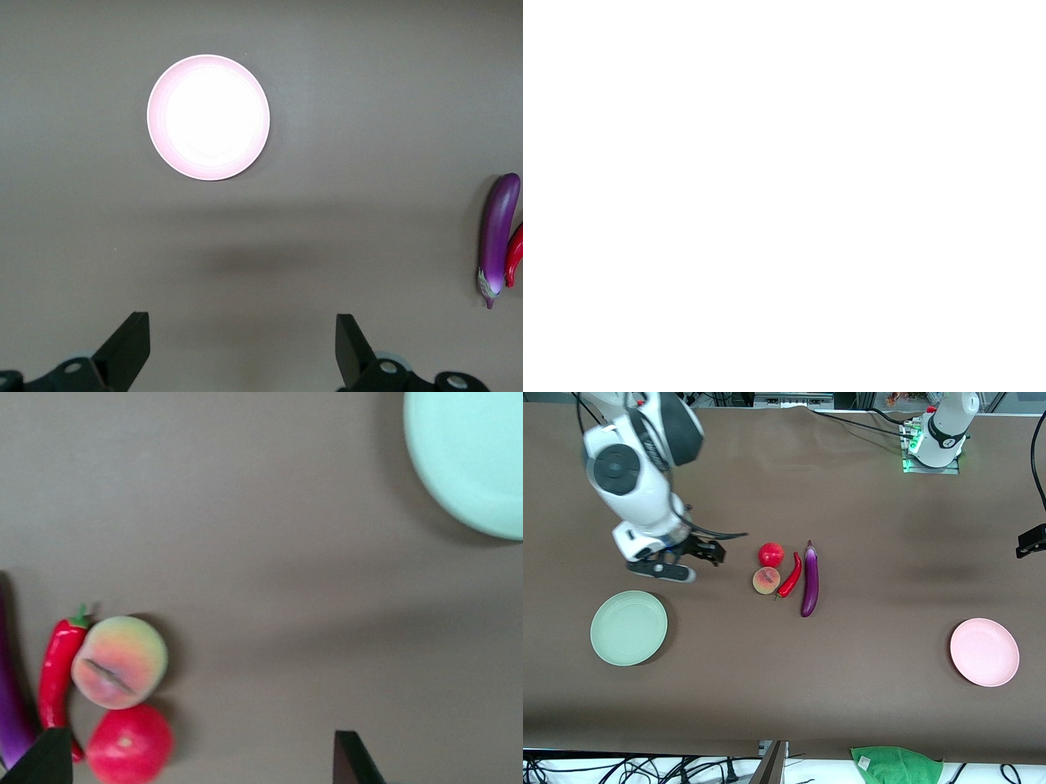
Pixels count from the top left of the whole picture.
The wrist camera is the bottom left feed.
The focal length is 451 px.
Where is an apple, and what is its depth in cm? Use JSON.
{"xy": [130, 746], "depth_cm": 39.4}
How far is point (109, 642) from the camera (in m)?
0.383
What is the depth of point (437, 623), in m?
0.424
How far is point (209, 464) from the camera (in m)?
0.412
